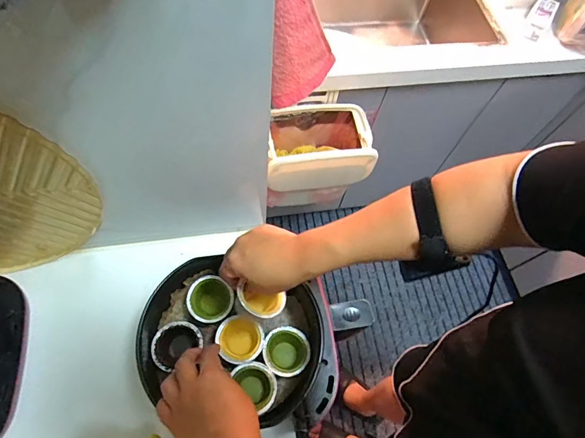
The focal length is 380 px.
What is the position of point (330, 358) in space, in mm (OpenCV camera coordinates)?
(46, 168, 457)

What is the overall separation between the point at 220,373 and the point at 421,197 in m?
0.267

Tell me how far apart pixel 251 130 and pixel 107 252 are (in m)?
0.303

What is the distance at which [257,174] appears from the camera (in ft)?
1.971

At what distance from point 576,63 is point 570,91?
11.5cm

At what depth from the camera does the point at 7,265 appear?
57.6 centimetres

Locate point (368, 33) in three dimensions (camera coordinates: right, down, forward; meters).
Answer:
(0.252, -0.619, 1.269)

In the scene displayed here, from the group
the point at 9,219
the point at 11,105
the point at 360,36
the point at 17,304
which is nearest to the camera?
the point at 11,105

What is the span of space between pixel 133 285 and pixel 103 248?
0.252 feet

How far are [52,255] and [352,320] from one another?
459mm

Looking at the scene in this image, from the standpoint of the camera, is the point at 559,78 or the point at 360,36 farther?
the point at 360,36

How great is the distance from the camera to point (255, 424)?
14.30 inches

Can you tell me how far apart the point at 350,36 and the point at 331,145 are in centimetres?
47.6

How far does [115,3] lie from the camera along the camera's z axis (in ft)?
0.881

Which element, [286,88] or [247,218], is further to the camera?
[247,218]

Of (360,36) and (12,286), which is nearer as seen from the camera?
(12,286)

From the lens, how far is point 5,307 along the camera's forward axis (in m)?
0.534

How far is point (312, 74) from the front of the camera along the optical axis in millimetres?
421

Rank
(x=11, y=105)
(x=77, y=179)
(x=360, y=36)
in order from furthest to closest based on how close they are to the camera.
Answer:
(x=360, y=36) → (x=77, y=179) → (x=11, y=105)

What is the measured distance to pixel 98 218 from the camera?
1.680 feet

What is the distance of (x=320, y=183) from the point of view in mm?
956

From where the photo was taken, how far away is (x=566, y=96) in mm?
1090

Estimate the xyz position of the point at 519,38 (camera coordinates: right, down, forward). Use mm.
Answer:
(572, -455, 961)
